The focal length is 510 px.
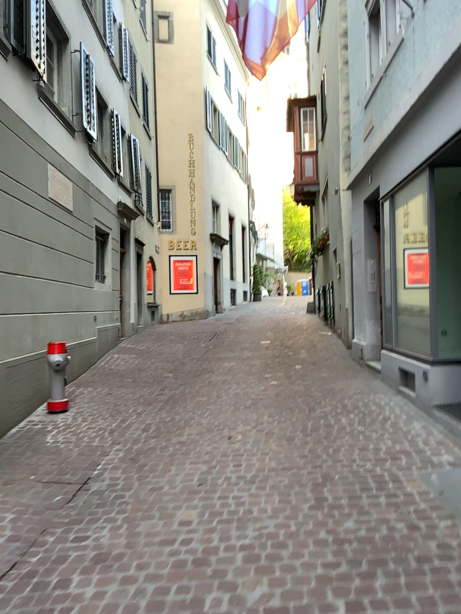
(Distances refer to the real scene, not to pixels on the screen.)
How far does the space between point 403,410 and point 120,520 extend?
9.92ft

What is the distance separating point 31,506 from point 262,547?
163 cm

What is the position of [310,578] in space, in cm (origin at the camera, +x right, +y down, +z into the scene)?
(36, 125, 229)

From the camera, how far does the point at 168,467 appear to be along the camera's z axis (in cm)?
380

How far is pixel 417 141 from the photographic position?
192 inches

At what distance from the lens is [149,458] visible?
403cm

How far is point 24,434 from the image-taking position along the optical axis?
15.5 ft

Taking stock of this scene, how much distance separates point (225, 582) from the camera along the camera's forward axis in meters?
2.32

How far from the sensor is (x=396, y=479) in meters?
3.28

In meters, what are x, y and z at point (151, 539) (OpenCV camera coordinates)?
(-0.43, 1.31, 2.78)

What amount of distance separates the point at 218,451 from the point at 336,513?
1.40m

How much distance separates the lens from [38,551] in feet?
9.10

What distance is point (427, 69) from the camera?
4129 millimetres

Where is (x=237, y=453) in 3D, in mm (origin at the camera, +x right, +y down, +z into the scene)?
(65, 1208, 3996)

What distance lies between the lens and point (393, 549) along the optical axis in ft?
8.09

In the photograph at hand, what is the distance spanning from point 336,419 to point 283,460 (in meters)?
1.10
